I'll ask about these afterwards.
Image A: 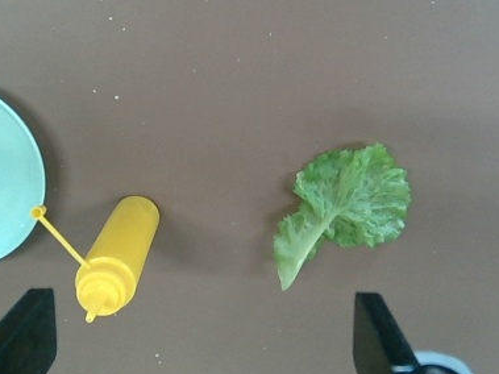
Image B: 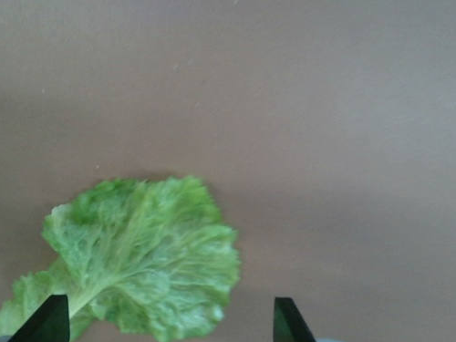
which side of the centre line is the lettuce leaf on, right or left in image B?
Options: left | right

left

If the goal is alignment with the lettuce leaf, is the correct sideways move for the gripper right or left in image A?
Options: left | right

right

